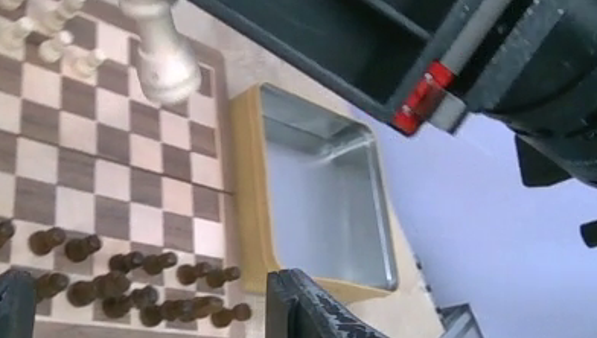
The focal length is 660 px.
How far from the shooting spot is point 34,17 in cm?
45.9

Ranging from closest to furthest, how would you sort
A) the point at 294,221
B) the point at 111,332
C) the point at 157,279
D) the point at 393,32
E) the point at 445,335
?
the point at 393,32 < the point at 111,332 < the point at 157,279 < the point at 294,221 < the point at 445,335

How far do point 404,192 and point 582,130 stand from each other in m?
0.634

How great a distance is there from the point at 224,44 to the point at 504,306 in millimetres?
459

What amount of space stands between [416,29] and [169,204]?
36.0cm

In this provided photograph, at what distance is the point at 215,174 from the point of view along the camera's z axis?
0.552 metres

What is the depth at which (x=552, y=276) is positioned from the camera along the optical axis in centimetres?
78.6

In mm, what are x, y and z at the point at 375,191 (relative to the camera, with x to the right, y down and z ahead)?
(76, 23, 706)

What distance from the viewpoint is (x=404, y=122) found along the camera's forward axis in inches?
7.24

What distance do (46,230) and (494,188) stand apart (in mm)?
545

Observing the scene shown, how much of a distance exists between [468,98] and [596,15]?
5.0 cm

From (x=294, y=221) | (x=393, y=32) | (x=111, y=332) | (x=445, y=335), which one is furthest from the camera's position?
(x=445, y=335)

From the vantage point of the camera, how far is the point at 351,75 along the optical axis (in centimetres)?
17.9

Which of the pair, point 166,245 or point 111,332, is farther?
point 166,245

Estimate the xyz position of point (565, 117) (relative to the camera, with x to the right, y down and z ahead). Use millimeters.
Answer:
(82, -16, 221)

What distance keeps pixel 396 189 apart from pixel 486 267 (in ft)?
0.459

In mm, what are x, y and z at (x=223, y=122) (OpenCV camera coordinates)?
(-69, -41, 583)

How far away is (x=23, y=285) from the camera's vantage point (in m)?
0.126

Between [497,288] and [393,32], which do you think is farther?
[497,288]

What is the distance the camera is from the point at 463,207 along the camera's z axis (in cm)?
82.1

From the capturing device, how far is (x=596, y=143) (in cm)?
23.4

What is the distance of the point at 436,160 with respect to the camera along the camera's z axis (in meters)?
0.825
